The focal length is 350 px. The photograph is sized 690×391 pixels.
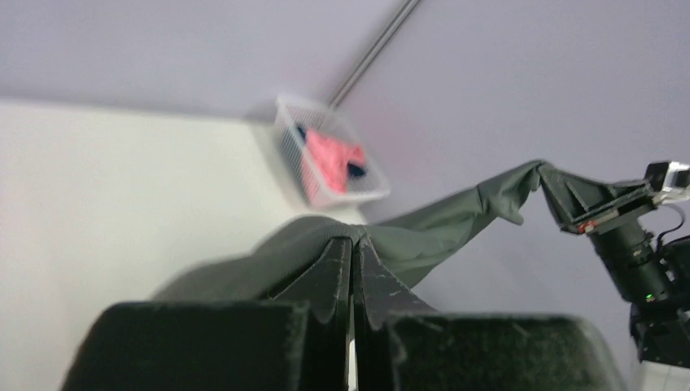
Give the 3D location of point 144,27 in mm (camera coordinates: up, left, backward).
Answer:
(303, 372, -626)

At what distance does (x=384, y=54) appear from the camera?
1.010 meters

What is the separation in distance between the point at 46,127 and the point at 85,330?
37.3 cm

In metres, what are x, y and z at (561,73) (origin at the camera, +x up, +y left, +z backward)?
(0.260, -0.451, -0.744)

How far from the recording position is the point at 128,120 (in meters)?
0.721

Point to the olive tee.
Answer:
[455, 216]

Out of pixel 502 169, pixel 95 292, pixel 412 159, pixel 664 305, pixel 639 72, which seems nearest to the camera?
pixel 664 305

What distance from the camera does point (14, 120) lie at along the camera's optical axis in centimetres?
57.9

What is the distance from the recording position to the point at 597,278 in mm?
732

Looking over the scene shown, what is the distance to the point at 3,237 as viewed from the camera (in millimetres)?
472

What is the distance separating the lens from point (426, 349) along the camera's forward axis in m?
0.031

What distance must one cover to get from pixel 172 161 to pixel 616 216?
760 mm

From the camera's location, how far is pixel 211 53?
0.743 metres

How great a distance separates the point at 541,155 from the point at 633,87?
202mm

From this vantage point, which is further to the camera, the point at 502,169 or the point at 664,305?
the point at 502,169

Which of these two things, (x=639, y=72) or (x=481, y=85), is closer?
(x=639, y=72)

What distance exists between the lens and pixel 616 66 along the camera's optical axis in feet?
2.250

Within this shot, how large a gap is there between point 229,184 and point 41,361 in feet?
1.445
